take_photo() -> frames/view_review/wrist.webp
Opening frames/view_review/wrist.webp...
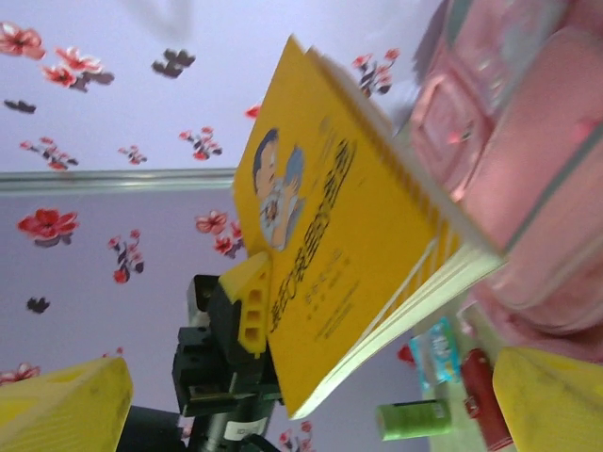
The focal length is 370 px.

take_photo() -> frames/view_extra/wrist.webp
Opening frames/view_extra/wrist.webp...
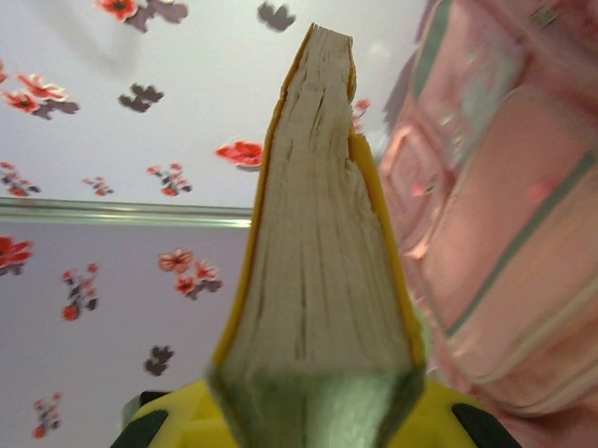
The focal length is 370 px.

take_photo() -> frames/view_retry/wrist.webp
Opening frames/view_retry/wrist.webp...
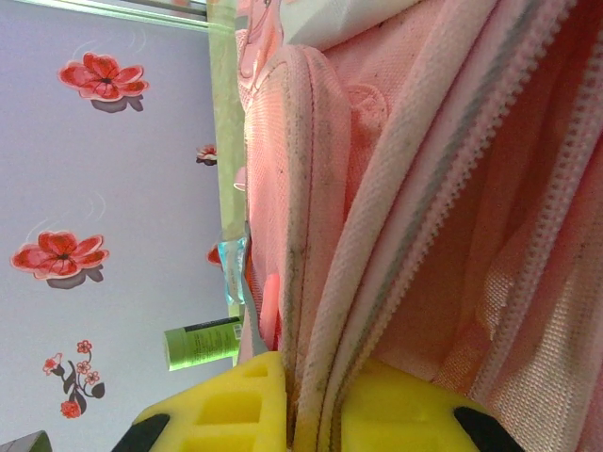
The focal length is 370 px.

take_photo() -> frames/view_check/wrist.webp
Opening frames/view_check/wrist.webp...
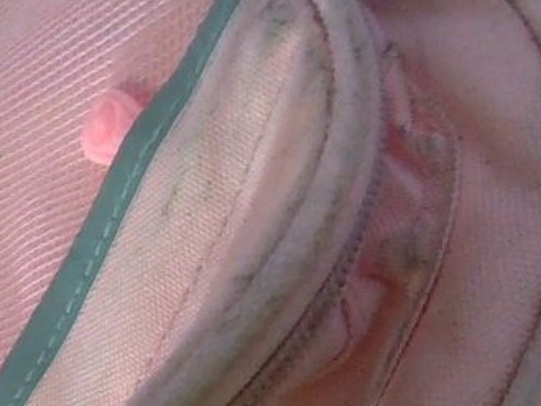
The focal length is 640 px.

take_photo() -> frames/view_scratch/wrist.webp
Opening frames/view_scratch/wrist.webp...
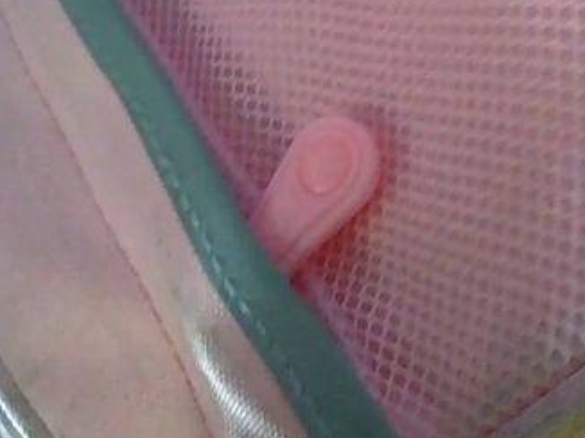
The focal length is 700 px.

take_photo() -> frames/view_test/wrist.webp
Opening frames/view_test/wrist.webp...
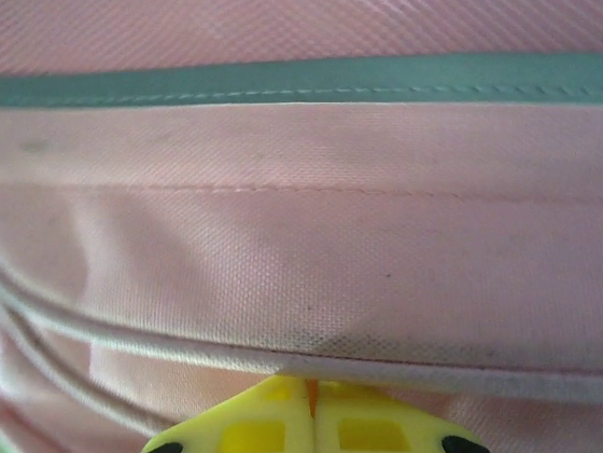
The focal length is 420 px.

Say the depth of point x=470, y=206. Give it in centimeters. 8.4 cm.
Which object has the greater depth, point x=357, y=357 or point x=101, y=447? Point x=101, y=447.
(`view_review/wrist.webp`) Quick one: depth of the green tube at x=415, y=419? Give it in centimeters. 55.4 cm.
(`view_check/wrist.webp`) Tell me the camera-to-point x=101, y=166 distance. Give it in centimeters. 13.7 cm.
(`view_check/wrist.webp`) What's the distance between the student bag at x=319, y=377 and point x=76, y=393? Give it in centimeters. 5.8 cm.
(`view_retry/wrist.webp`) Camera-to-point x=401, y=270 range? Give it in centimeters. 6.5 cm.
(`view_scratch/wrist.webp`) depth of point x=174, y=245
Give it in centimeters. 10.0 cm.
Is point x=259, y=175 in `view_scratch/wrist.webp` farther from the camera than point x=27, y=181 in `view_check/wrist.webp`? No.
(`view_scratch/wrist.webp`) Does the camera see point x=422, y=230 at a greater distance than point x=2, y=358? No.
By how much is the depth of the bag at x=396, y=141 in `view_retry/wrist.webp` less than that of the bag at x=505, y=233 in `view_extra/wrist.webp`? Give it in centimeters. 20.0 cm.
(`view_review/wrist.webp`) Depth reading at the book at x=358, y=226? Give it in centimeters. 15.9 cm.
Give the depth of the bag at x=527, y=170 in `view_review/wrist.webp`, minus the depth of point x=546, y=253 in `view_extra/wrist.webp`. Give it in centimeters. 8.6 cm.
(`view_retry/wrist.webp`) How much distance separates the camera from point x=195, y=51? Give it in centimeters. 62.1 cm.
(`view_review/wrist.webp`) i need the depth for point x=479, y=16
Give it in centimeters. 37.1 cm.
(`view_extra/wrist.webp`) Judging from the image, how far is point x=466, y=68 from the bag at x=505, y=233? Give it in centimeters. 16.0 cm.
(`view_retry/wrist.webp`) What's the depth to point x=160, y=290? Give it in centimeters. 60.5 cm.
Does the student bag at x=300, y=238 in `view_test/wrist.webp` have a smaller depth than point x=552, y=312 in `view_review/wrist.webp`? Yes.
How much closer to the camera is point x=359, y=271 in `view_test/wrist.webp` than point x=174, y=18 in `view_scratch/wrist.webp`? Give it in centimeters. 2.7 cm.
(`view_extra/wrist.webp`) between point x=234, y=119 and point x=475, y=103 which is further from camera Point x=234, y=119.
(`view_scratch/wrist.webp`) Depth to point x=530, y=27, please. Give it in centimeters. 7.6 cm.
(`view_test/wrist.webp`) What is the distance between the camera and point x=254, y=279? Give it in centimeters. 8.3 cm.
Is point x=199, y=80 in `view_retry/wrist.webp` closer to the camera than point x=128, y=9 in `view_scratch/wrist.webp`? No.
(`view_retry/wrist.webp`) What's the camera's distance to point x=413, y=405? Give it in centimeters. 6.5 cm.
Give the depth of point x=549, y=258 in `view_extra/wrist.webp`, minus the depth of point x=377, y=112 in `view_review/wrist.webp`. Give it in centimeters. 3.4 cm.
